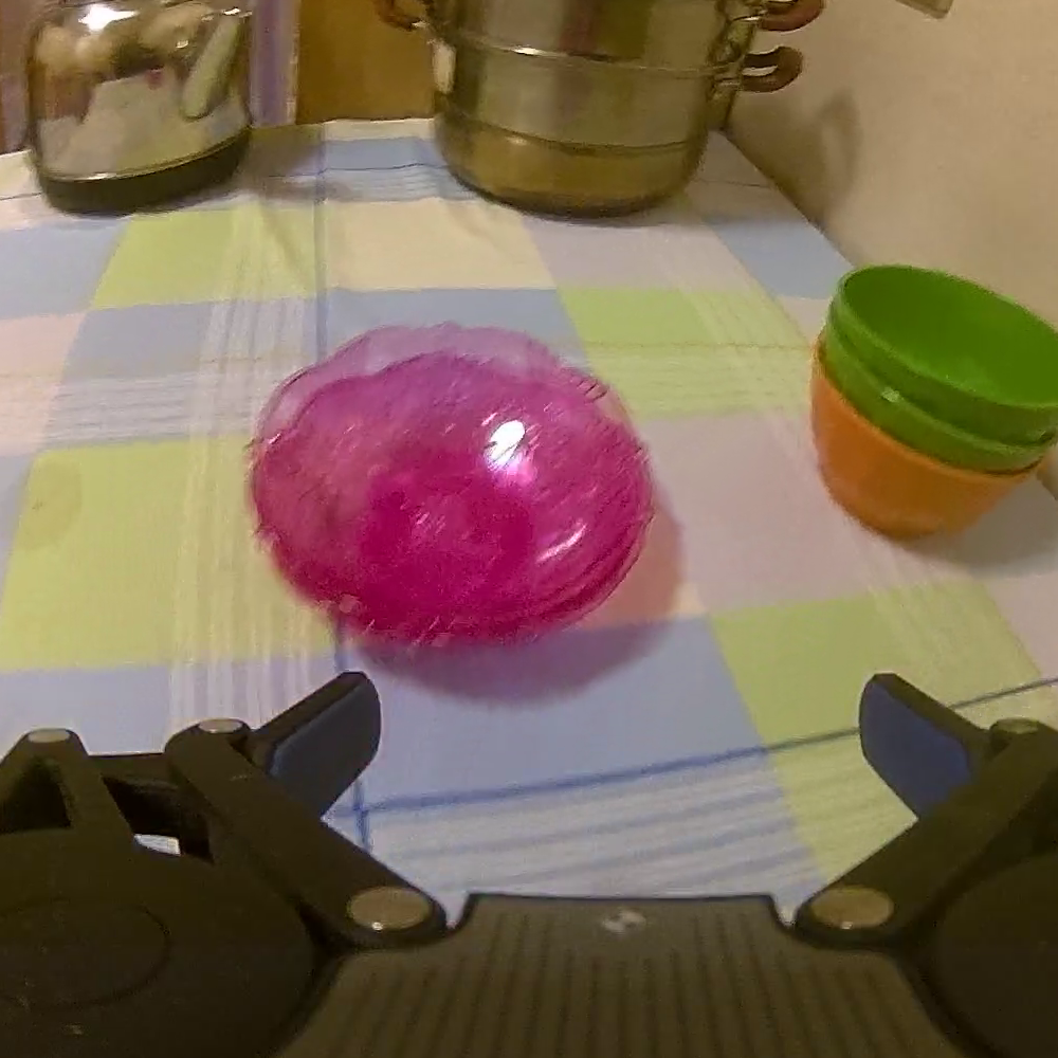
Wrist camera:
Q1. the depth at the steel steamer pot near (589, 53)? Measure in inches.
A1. Approx. 20.8 inches

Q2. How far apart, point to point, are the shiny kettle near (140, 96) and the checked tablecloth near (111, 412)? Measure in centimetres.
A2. Approx. 29.6 centimetres

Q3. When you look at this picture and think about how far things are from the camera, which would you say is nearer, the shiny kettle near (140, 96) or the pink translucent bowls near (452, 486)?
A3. The pink translucent bowls

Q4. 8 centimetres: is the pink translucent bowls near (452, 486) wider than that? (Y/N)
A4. Y

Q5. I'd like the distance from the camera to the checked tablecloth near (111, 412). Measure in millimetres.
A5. Approx. 395 millimetres

